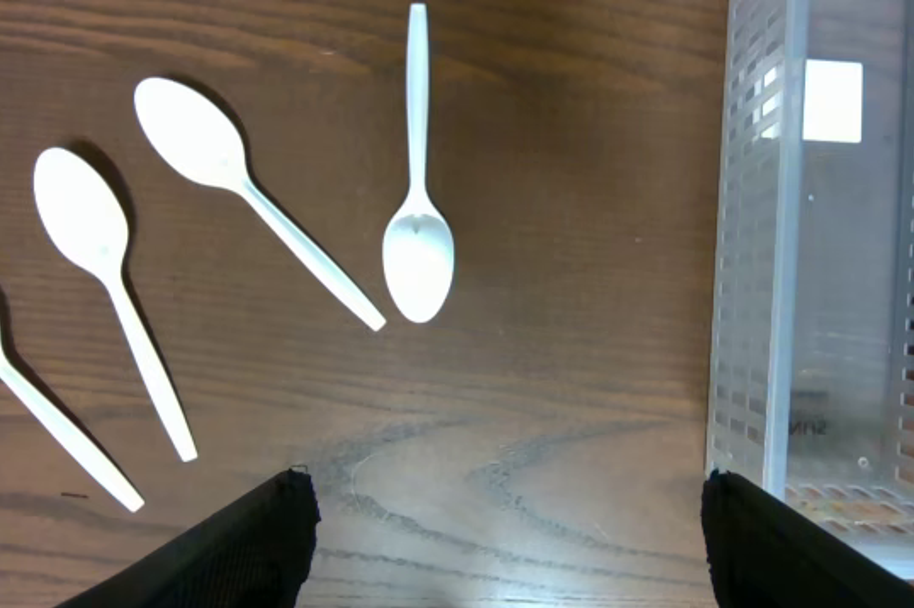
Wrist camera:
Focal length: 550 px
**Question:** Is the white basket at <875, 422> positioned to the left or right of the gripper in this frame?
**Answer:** right

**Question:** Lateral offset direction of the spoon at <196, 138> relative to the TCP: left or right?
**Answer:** left

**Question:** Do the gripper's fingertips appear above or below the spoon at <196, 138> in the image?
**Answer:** below

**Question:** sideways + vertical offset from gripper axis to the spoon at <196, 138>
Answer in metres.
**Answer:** left 0.159 m / up 0.026 m

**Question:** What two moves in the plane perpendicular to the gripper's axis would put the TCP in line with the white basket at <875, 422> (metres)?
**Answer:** right 0.210 m / down 0.121 m

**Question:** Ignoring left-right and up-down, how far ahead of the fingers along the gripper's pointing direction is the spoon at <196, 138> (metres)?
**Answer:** 0.223 m

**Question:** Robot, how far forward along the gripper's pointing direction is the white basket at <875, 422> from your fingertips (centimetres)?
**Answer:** 17.8 cm

